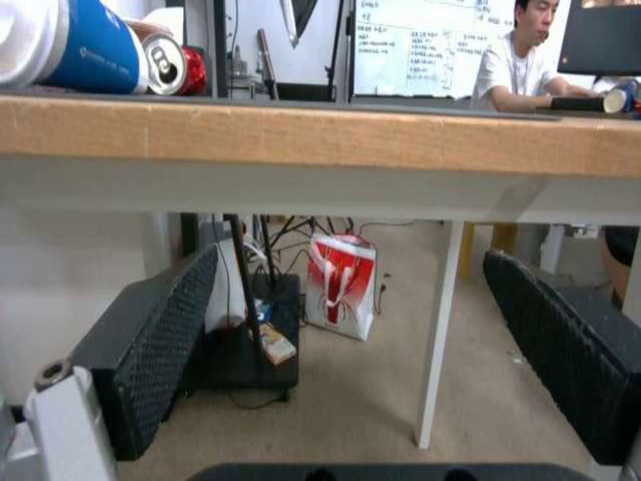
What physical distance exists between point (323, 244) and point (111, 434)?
1.355 meters

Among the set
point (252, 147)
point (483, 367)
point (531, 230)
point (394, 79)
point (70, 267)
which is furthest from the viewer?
point (394, 79)

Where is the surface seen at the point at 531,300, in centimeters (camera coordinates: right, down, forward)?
(6.2, 1.3, 9.5)

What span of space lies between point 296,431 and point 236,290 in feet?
1.400

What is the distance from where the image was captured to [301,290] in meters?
1.701

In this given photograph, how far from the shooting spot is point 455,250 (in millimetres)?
824

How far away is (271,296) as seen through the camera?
1.491m

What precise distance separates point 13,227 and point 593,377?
115.6cm

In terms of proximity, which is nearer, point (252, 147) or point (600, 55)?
point (252, 147)

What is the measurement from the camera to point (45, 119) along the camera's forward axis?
0.164 m

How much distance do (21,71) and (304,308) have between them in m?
1.366

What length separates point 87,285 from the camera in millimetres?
889

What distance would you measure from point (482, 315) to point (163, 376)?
1.774 m

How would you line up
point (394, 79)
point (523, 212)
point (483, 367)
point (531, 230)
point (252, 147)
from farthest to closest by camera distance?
point (394, 79)
point (531, 230)
point (483, 367)
point (523, 212)
point (252, 147)

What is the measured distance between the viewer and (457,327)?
1532 millimetres

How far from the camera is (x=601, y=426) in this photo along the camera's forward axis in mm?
75

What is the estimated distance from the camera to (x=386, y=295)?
69.36 inches

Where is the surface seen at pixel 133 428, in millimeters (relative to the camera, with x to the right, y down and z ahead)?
(-41, 31, 70)

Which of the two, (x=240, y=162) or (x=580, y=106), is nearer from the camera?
(x=240, y=162)

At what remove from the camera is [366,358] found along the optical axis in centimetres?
132.4

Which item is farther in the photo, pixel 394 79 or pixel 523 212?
pixel 394 79

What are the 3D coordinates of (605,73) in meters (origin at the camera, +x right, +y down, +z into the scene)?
(0.960, -0.430, 1.093)

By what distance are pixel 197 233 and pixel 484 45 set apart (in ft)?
8.007
